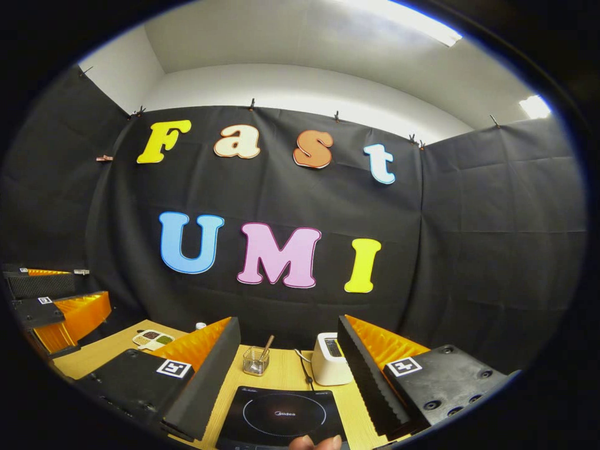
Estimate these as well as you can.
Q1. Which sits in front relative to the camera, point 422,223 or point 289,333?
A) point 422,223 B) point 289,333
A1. B

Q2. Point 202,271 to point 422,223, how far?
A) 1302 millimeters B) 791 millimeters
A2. A

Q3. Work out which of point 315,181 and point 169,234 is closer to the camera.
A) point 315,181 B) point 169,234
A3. B

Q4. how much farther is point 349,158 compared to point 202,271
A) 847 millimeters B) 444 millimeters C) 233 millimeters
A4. C

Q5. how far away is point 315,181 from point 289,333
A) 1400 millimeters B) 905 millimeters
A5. B

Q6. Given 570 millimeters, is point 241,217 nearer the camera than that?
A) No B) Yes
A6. A

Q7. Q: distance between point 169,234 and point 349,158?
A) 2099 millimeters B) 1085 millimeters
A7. B

